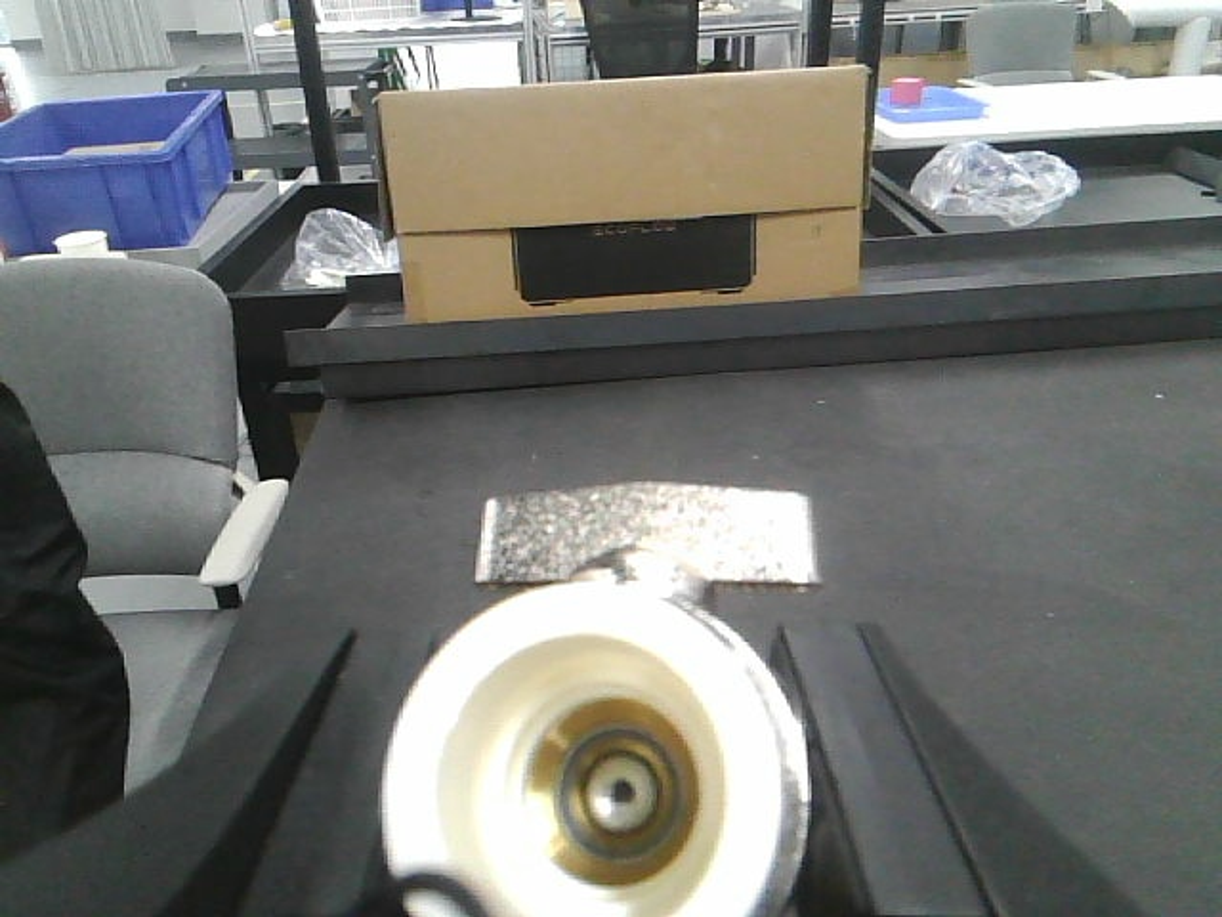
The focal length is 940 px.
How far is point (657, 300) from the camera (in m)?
0.939
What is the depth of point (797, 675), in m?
0.098
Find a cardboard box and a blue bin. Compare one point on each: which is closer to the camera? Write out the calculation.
Cardboard box: at (659, 191), depth ≈ 89.8 cm
Blue bin: at (149, 199), depth ≈ 139.7 cm
Compare the depths: 89.8 < 139.7
Closer: cardboard box
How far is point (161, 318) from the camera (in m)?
1.099
